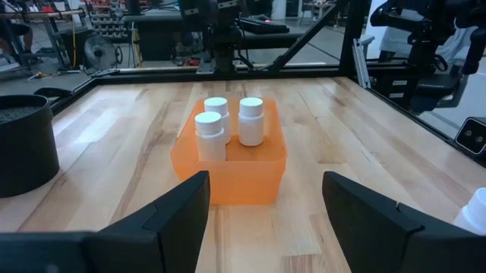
Input: Is the cap at (250, 103) less wide than 6cm?
Output: yes
Input: To be placed on the cap at (250, 103), does the bright orange rectangular plastic basket at (245, 177) have to go down or up in the frame?
Output: up
